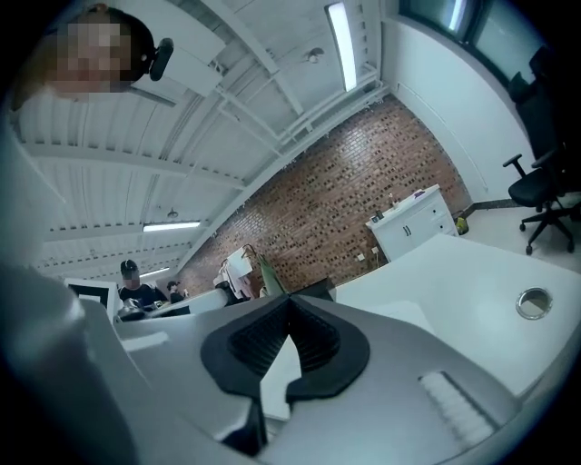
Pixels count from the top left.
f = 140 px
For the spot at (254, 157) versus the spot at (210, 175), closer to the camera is the spot at (210, 175).
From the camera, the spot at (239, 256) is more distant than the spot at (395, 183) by 0.8 meters.
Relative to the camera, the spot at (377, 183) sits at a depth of 1.9 meters.
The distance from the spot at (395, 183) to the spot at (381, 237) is 1.0 meters.
